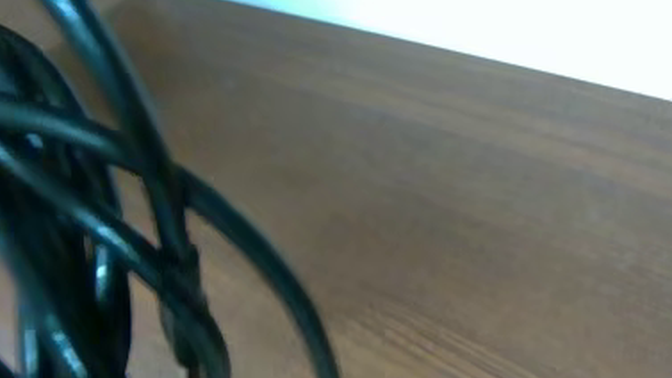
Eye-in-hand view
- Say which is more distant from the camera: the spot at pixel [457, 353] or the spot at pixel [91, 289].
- I think the spot at pixel [457, 353].
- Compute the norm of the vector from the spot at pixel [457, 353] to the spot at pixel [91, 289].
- About 0.419 meters apart.
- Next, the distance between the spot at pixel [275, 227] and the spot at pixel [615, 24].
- About 0.436 meters apart.
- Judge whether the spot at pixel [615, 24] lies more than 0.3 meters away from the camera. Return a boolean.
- true
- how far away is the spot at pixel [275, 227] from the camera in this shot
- Roughly 0.635 meters.
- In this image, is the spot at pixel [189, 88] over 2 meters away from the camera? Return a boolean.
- false
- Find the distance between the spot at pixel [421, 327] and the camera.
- It's roughly 0.513 meters from the lens.
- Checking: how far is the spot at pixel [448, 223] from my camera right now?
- Somewhere near 0.589 meters.
